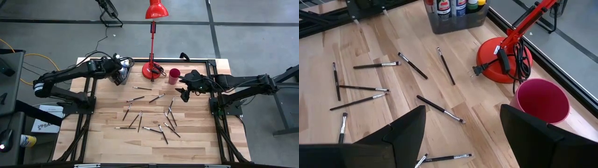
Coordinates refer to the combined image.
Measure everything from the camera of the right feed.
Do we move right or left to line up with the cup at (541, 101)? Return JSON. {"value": "right"}
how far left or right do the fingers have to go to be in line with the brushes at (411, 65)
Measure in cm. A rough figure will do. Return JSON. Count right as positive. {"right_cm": -12}
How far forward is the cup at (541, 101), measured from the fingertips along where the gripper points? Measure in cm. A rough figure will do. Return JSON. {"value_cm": 15}
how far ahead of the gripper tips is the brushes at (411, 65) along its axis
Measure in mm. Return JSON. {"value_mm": 324}
